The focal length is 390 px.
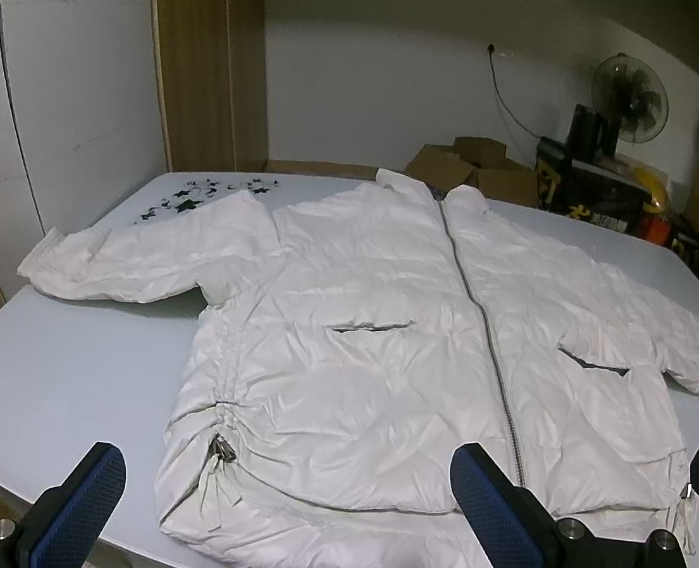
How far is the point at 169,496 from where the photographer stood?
17.4 centimetres

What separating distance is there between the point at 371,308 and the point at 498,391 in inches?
4.76

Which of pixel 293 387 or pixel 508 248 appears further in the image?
pixel 508 248

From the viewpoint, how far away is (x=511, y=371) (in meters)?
0.285

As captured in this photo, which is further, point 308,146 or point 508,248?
point 308,146

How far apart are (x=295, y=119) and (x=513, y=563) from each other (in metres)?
1.958

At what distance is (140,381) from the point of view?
287 mm

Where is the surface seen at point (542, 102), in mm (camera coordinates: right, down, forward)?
(964, -903, 1591)

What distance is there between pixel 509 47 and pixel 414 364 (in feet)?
6.077

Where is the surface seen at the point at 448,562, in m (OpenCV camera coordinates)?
(0.058, 0.139, 0.159)

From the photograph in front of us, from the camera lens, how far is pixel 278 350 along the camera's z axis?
28.0 centimetres

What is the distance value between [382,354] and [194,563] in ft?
0.623

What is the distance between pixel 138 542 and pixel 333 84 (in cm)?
188.1

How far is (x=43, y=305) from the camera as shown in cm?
36.6

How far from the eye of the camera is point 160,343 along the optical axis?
327 mm

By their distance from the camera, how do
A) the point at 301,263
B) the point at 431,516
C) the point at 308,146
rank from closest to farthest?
the point at 431,516 < the point at 301,263 < the point at 308,146

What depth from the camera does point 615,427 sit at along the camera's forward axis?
23.9 cm

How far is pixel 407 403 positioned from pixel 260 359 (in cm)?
10.9

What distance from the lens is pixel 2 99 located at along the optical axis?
13.39 inches

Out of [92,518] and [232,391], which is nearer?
[92,518]

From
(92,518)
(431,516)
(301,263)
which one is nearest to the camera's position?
(92,518)

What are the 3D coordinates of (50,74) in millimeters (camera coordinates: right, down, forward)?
(-445, -358, 414)

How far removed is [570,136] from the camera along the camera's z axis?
4.880 ft
